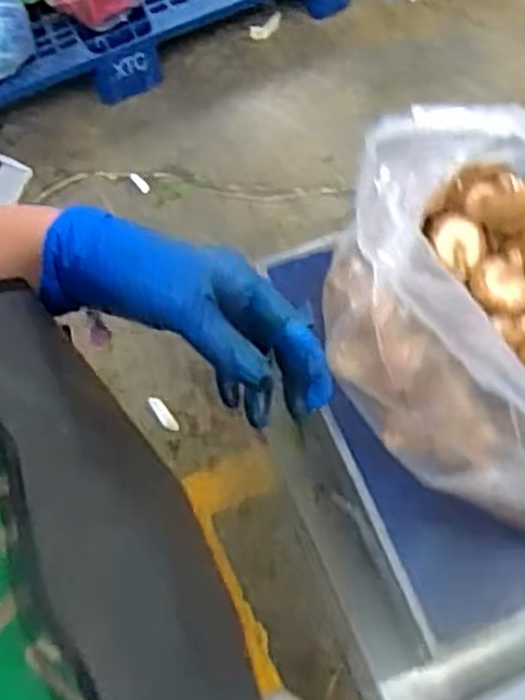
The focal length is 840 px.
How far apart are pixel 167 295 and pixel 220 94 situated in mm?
1579

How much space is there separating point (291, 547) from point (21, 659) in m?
1.231

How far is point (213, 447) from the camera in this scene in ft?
5.111

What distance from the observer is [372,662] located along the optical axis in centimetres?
97.8

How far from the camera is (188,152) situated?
1840mm

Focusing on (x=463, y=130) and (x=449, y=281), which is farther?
(x=449, y=281)

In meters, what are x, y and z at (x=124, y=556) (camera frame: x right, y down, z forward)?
(-0.053, 0.079, 0.325)

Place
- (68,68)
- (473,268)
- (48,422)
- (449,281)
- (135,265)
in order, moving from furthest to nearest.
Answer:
(68,68), (473,268), (449,281), (135,265), (48,422)

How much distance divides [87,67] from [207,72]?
0.949 feet

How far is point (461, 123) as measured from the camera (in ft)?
1.949

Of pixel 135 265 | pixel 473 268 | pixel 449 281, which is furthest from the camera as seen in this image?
pixel 473 268

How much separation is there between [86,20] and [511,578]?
4.680 feet

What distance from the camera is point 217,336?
412 millimetres

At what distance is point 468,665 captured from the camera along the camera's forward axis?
0.966 m

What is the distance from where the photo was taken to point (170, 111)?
1880mm

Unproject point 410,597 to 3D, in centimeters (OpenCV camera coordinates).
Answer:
(14.5, 24.2, 85.0)

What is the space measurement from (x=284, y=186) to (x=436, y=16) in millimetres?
635

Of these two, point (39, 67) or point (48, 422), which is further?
point (39, 67)

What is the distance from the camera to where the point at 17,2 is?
5.451 ft

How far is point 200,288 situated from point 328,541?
0.668m

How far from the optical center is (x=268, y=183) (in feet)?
5.891

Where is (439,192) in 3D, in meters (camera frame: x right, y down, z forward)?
(0.170, -0.152, 0.804)

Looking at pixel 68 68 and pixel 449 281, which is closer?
pixel 449 281
